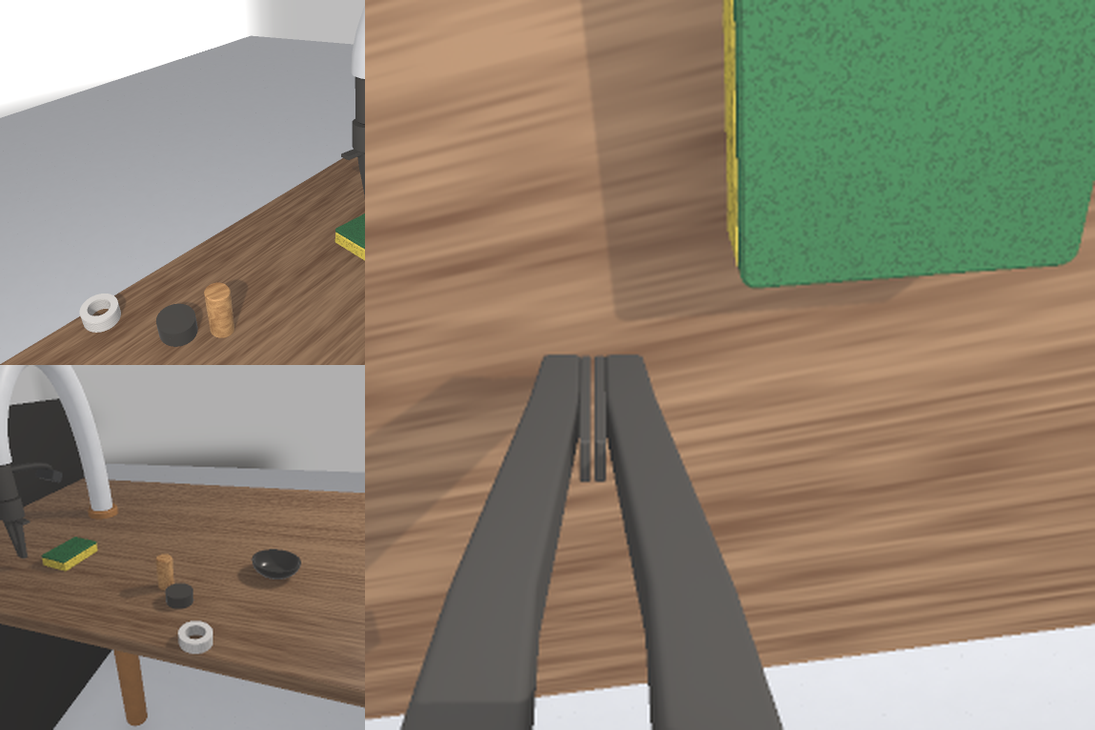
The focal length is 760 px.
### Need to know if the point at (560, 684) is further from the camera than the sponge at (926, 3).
Yes.

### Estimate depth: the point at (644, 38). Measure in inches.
Approximately 6 in.

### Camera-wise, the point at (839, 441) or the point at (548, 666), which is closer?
The point at (839, 441).

